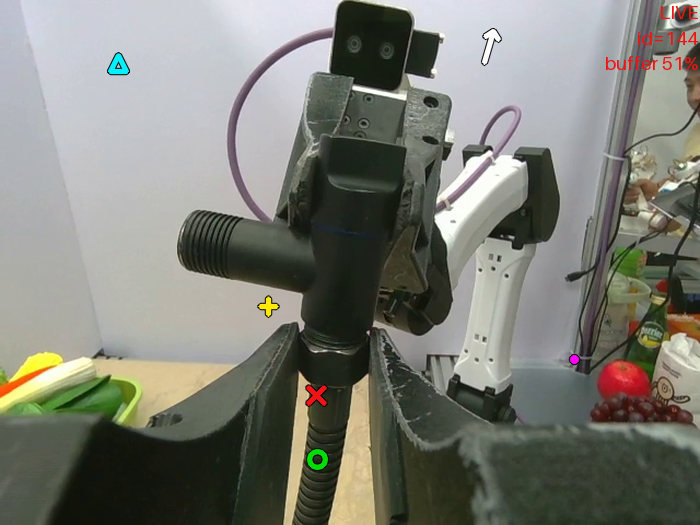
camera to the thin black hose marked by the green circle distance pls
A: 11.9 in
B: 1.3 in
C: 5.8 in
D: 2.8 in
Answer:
C: 5.8 in
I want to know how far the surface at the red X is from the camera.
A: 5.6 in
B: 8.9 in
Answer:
A: 5.6 in
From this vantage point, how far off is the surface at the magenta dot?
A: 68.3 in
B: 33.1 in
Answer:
B: 33.1 in
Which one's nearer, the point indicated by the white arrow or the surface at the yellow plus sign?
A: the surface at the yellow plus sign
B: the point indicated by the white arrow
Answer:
B: the point indicated by the white arrow
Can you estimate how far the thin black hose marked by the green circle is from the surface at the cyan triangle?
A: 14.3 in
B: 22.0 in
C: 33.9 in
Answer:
C: 33.9 in
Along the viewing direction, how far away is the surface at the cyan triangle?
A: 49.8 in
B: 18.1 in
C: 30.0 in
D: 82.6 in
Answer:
C: 30.0 in
